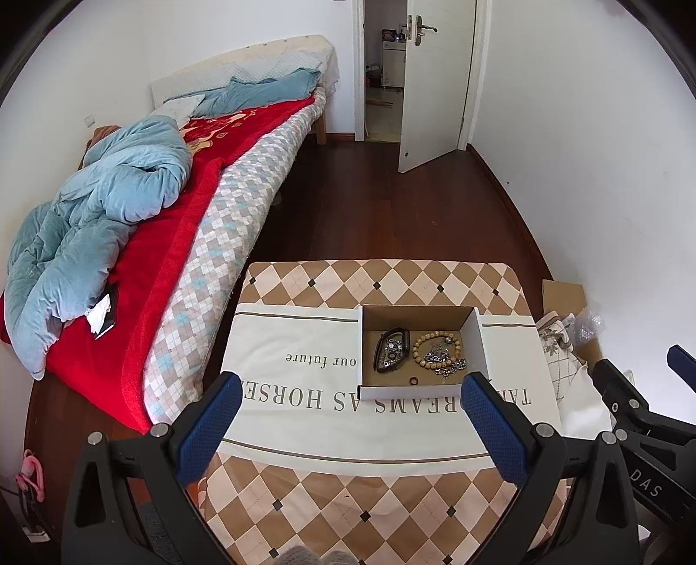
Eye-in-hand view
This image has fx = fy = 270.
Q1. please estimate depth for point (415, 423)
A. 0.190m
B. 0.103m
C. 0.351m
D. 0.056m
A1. C

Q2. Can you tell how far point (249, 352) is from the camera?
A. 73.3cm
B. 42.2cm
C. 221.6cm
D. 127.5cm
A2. B

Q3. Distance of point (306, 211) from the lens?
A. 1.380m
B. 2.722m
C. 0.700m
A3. A

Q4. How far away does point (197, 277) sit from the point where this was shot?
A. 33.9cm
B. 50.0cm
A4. B

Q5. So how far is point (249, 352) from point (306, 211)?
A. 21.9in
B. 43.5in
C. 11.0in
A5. B

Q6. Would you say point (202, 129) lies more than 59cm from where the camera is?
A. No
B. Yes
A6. B

